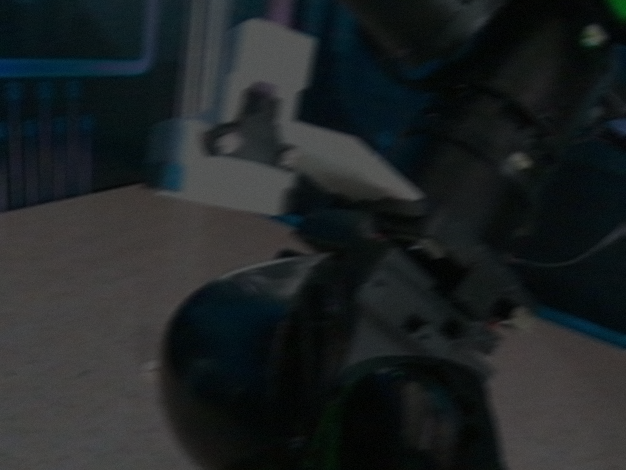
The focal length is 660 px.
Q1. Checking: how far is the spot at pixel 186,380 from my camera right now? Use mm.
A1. Approximately 63 mm

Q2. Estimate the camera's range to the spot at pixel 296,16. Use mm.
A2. Approximately 856 mm

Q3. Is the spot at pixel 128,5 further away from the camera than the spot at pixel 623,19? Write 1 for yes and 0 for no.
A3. 1

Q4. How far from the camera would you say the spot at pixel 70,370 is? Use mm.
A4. Approximately 495 mm

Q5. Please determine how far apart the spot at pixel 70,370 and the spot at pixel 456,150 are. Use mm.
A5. Approximately 370 mm

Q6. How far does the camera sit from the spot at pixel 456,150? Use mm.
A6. Approximately 230 mm

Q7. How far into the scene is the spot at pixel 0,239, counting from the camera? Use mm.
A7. Approximately 685 mm

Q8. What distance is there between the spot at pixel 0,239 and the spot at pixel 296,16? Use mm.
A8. Approximately 432 mm

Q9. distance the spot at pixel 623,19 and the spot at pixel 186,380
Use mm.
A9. Approximately 224 mm

